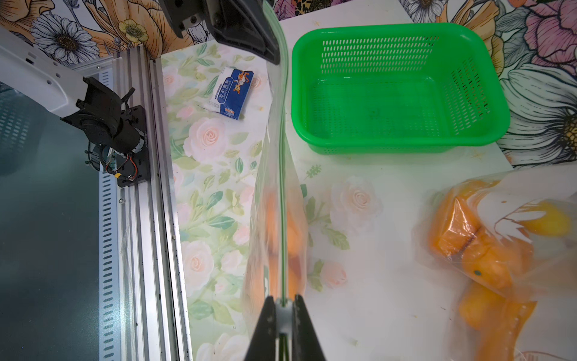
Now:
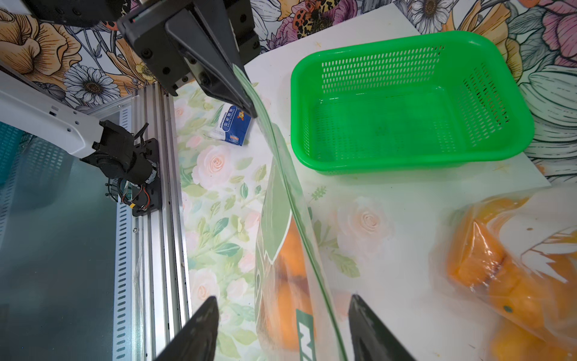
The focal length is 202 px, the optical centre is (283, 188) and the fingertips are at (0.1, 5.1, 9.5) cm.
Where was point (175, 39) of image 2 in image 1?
out of view
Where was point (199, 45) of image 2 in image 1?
out of view
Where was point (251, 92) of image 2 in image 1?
[278, 35]
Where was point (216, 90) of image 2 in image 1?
[231, 33]
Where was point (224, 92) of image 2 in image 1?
[241, 35]
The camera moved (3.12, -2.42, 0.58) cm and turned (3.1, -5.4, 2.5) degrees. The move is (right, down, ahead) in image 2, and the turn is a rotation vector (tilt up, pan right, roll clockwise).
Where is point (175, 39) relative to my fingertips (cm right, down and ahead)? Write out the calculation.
Same point in image 1: out of view, so can't triangulate
Depth: about 14.7 cm
Right of the camera: about -7.9 cm
Down from the camera: about -10.1 cm
From the fingertips = (right, down, depth) - fingertips = (-7.9, -10.1, 14.7) - (0.1, 5.1, 9.5) = (-8.0, -15.2, 5.2) cm
Would closing now pinch that exact spot? no
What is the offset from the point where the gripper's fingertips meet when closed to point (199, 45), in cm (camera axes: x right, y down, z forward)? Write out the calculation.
Same point in image 1: out of view, so can't triangulate
Depth: about 14.8 cm
Right of the camera: about -6.1 cm
Down from the camera: about -9.8 cm
From the fingertips = (right, down, depth) - fingertips = (-6.1, -9.8, 14.8) - (0.1, 5.1, 9.5) = (-6.2, -14.9, 5.3) cm
Would closing now pinch that exact spot? no
